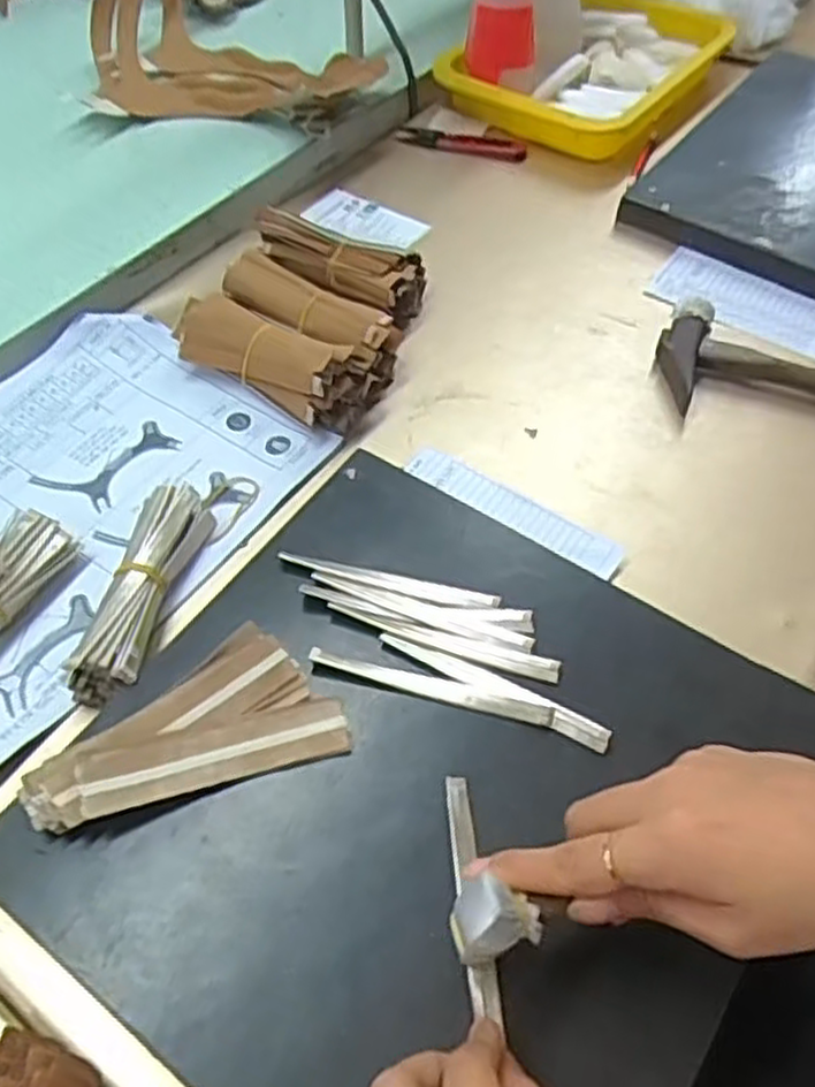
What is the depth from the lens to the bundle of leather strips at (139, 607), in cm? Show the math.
Edge pixels: (193, 488), (85, 706)
Actual size across the view ≈ 13.4 cm
Apparent size = √((193 - 85)² + (706 - 488)²) = 243 px
Focal length ≈ 870 px
Distance = focal length × actual size / apparent size = 870 × 13.4 / 243 = 48.0 cm
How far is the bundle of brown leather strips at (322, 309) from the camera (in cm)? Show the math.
Edge pixels: (229, 267), (396, 351)
Actual size across the view ≈ 12.8 cm
Apparent size = √((396 - 229)² + (351 - 267)²) = 187 px
Distance = focal length × actual size / apparent size = 870 × 12.8 / 187 = 59.6 cm
